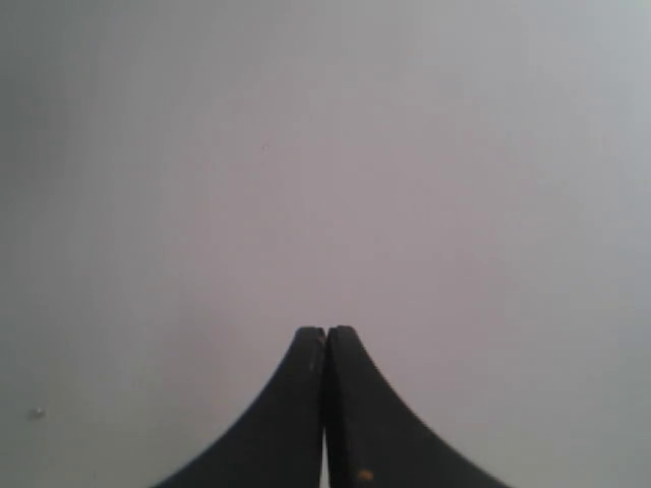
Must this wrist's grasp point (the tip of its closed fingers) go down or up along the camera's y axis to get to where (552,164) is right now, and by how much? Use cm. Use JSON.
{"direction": "up", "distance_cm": 10.3}

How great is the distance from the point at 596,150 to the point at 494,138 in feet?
0.381

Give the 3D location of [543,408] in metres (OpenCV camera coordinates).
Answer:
(0.263, 0.220, 0.607)

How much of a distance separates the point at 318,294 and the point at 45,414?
0.416m

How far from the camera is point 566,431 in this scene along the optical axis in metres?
0.606

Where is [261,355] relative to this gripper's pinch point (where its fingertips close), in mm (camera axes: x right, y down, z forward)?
(-78, 133, 516)

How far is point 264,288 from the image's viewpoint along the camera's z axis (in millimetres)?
624

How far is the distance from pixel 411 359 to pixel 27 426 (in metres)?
0.529

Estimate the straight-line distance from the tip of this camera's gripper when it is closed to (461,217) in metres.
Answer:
0.507

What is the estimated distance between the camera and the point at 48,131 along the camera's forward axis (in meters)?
0.632

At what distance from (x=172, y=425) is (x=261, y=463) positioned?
0.670m

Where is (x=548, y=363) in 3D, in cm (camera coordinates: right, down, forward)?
(26.7, 16.5, 60.2)

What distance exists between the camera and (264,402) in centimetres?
8.5

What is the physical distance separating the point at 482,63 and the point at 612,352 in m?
0.370

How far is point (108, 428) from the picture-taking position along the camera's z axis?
0.675 m

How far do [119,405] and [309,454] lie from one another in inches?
27.20

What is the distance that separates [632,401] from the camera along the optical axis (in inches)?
23.39

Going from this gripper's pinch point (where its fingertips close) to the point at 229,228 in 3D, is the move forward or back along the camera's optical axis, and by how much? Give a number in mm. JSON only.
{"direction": "forward", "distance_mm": 501}

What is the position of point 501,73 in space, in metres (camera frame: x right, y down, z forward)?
(0.206, -0.175, 0.584)

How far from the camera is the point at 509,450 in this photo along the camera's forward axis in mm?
615

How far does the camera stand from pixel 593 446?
0.604 meters

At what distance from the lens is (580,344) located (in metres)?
0.597
